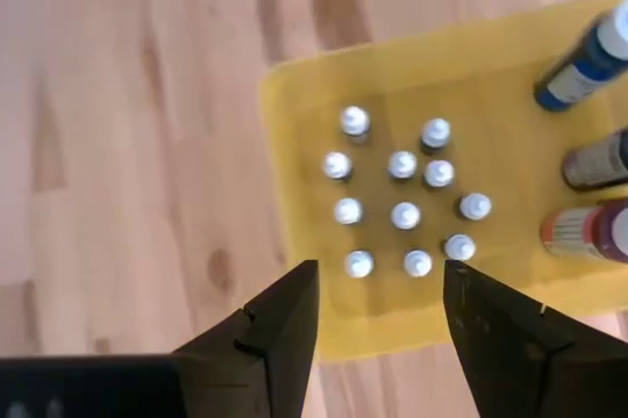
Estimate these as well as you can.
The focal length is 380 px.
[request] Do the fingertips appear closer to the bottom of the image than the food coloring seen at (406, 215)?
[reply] Yes
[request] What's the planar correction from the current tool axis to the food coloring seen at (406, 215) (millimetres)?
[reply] 27 mm to the right; 33 mm down
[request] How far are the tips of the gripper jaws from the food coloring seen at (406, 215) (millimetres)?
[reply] Roughly 139 mm
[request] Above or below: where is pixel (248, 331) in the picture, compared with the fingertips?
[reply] Below
